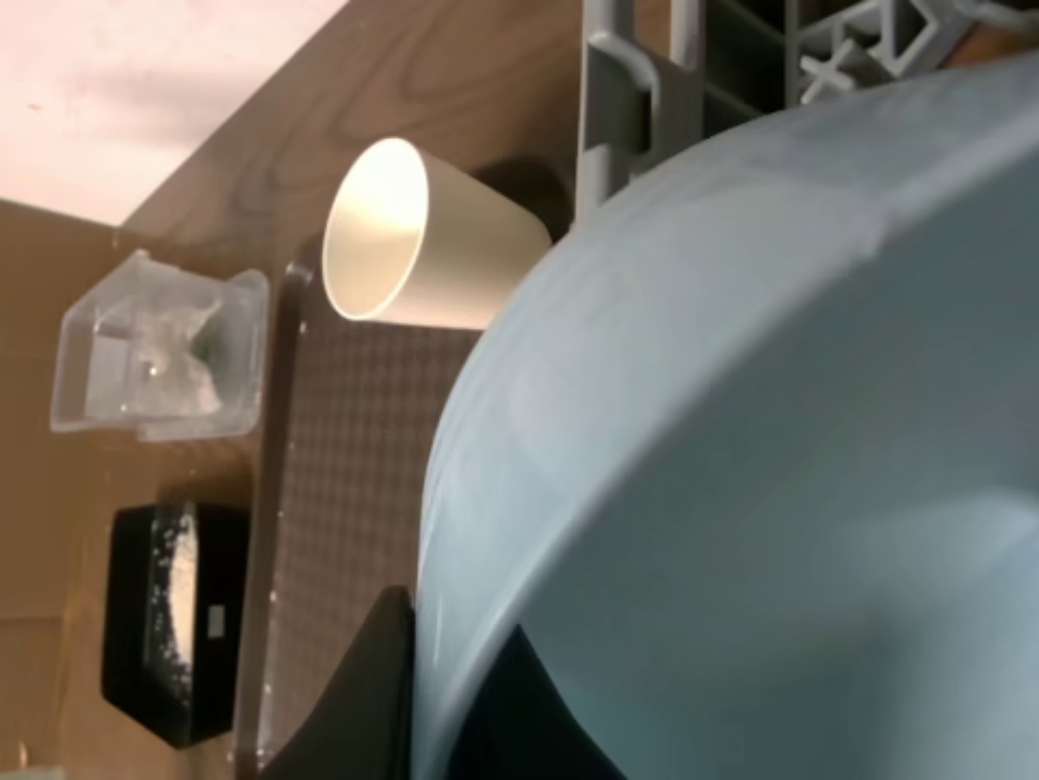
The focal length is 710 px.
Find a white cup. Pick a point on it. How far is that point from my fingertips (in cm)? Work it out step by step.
Where the fingertips would meet: pixel (424, 645), depth ≈ 9.5 cm
White cup: pixel (436, 248), depth ≈ 26.4 cm
Forward = object depth − fingertip depth = 26.4 − 9.5 = 16.9 cm
Right of the fingertips ≈ 0.4 cm
Down from the fingertips ≈ -8.7 cm
Distance = √(forward² + right² + down²) = √(16.9² + 0.4² + (-8.7)²) = 19.0 cm
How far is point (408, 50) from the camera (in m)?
0.456
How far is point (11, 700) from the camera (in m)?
0.996
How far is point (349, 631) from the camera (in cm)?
42.1
